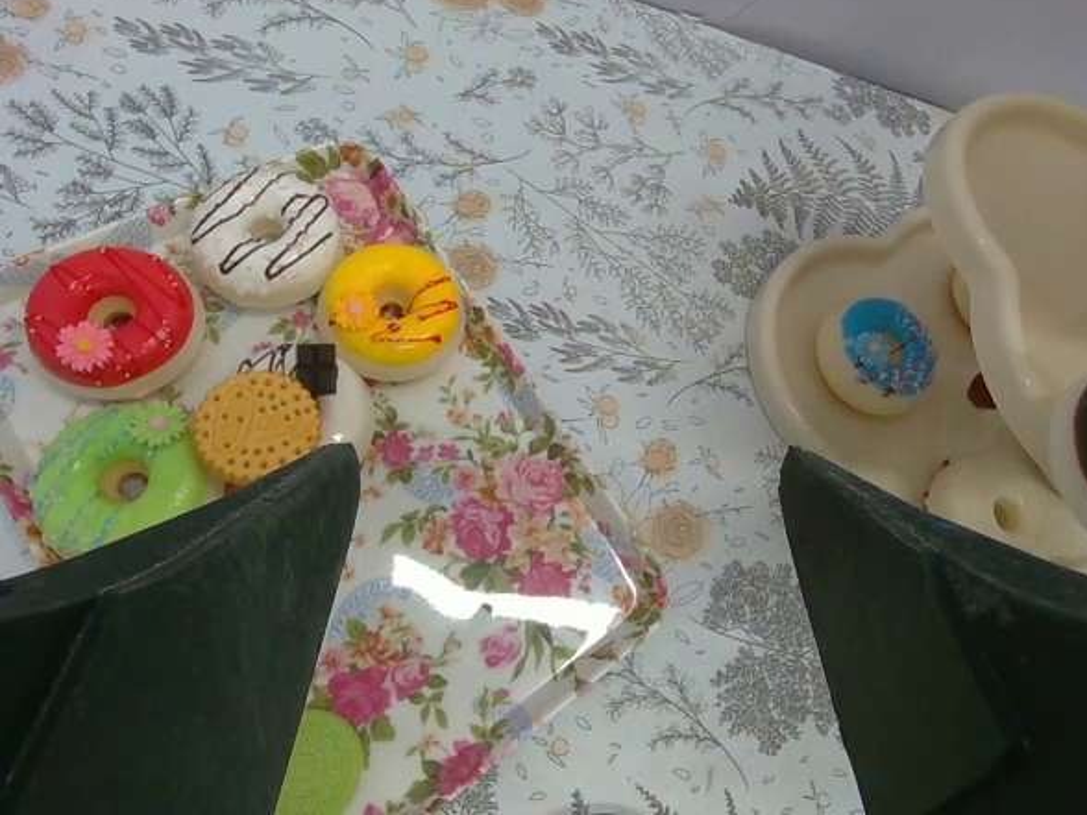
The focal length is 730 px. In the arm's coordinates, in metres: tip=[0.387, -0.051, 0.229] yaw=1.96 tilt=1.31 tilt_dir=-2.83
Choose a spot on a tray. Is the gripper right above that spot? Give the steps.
Tray: at (463, 638)
Where the gripper would land: (449, 592)
Offset right in the image ≈ 0.008 m
Offset up in the image ≈ -0.020 m
Image right, in the arm's axes = (cos(yaw), sin(yaw)) = (cos(1.96), sin(1.96)) = (-0.379, 0.925)
Image up, in the arm's axes = (-sin(yaw), cos(yaw)) = (-0.925, -0.379)
Move = offset right × image right + offset up × image up = 0.008 × (-0.379, 0.925) + (-0.020) × (-0.925, -0.379) = (0.015, 0.015) m
Target = tip + move = (0.387, -0.051) + (0.015, 0.015) = (0.402, -0.036) m
Length of the move = √(0.015² + 0.015²) = 0.021 m
Lined up (within 0.02 m)? 0.021 ≥ 0.02, so no
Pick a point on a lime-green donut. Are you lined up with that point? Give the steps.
Lime-green donut: at (87, 509)
Where the gripper would land: (449, 592)
Offset right in the image ≈ -0.143 m
Offset up in the image ≈ 0.021 m
Image right, in the arm's axes = (cos(yaw), sin(yaw)) = (cos(1.96), sin(1.96)) = (-0.379, 0.925)
Image up, in the arm's axes = (-sin(yaw), cos(yaw)) = (-0.925, -0.379)
Move = offset right × image right + offset up × image up = -0.143 × (-0.379, 0.925) + 0.021 × (-0.925, -0.379) = (0.035, -0.140) m
Target = tip + move = (0.387, -0.051) + (0.035, -0.140) = (0.422, -0.191) m
Length of the move = √(0.035² + (-0.140)²) = 0.144 m
Lined up (within 0.02 m)? 0.144 ≥ 0.02, so no
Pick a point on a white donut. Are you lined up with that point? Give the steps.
White donut: at (265, 233)
Where the gripper would land: (449, 592)
Offset right in the image ≈ -0.101 m
Offset up in the image ≈ 0.154 m
Image right, in the arm's axes = (cos(yaw), sin(yaw)) = (cos(1.96), sin(1.96)) = (-0.379, 0.925)
Image up, in the arm's axes = (-sin(yaw), cos(yaw)) = (-0.925, -0.379)
Move = offset right × image right + offset up × image up = -0.101 × (-0.379, 0.925) + 0.154 × (-0.925, -0.379) = (-0.104, -0.152) m
Target = tip + move = (0.387, -0.051) + (-0.104, -0.152) = (0.283, -0.203) m
Length of the move = √((-0.104)² + (-0.152)²) = 0.184 m
Lined up (within 0.02 m)? 0.184 ≥ 0.02, so no
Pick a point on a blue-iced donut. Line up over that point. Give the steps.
Blue-iced donut: at (877, 352)
Where the gripper would land: (449, 592)
Offset right in the image ≈ 0.218 m
Offset up in the image ≈ 0.131 m
Image right, in the arm's axes = (cos(yaw), sin(yaw)) = (cos(1.96), sin(1.96)) = (-0.379, 0.925)
Image up, in the arm's axes = (-sin(yaw), cos(yaw)) = (-0.925, -0.379)
Move = offset right × image right + offset up × image up = 0.218 × (-0.379, 0.925) + 0.131 × (-0.925, -0.379) = (-0.204, 0.152) m
Target = tip + move = (0.387, -0.051) + (-0.204, 0.152) = (0.183, 0.101) m
Length of the move = √((-0.204)² + 0.152²) = 0.254 m
Lined up to begin with (within 0.02 m)? 0.254 ≥ 0.02, so no
